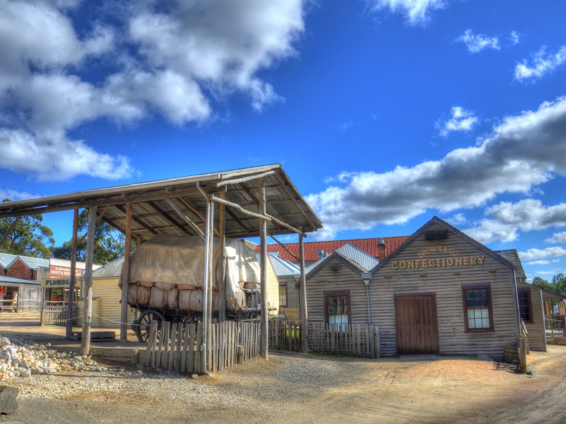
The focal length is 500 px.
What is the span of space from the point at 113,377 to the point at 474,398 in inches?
301

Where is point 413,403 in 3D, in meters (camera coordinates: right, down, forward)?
(2.57, 3.78, 9.87)

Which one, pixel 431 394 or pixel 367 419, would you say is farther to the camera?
pixel 431 394

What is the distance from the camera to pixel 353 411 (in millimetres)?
9075

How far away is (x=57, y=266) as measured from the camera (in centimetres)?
3509

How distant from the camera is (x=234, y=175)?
42.9 feet

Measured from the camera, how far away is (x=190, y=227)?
1847 cm

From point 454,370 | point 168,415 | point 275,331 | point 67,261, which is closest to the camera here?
point 168,415

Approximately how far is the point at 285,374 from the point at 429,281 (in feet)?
30.0

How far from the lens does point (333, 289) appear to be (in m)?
21.4

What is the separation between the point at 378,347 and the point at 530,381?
6.37m

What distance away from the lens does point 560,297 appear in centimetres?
2660

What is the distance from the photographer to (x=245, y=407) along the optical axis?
9.05m

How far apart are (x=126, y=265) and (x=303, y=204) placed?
6.39 metres

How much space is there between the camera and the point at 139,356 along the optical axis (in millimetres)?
12146

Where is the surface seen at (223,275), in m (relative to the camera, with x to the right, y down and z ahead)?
(-1.76, 1.90, 14.84)

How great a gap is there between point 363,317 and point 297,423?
13.0 meters

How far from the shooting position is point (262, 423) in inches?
315

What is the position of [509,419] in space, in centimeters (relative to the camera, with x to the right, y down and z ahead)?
(384, 353, 853)

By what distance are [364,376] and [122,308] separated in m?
7.46

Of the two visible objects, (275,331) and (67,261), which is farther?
(67,261)

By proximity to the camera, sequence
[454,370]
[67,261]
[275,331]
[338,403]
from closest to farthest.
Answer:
1. [338,403]
2. [454,370]
3. [275,331]
4. [67,261]

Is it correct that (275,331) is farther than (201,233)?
Yes
